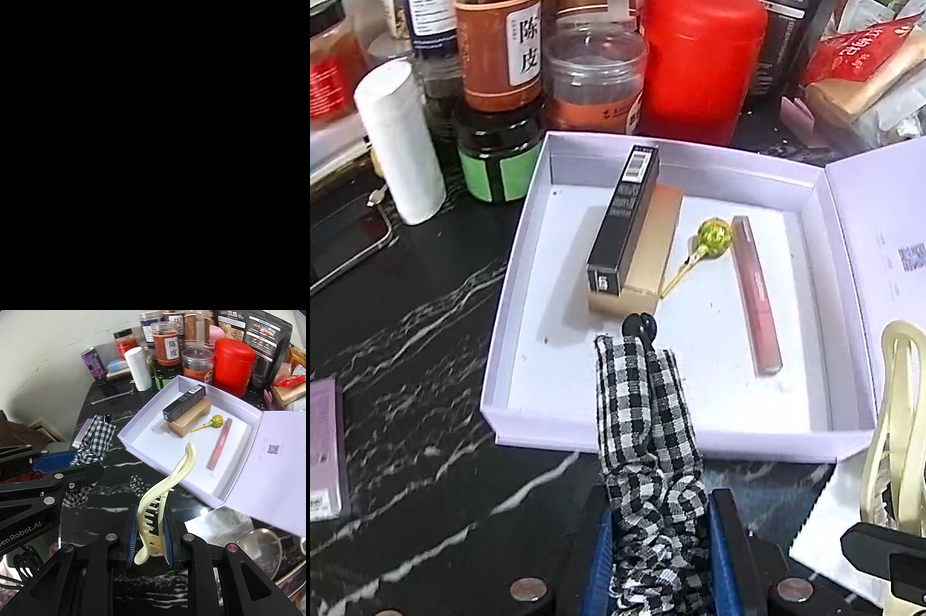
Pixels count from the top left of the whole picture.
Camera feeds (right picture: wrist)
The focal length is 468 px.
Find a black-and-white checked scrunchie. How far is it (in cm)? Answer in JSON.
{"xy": [651, 473], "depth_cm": 11.1}
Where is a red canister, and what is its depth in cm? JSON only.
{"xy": [705, 62], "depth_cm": 29.8}
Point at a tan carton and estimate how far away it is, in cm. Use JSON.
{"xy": [651, 260], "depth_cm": 28.8}
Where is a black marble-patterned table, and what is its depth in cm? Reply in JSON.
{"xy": [392, 413], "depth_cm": 27.0}
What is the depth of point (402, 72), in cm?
22.8
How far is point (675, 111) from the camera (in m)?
0.34
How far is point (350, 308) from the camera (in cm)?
29.4
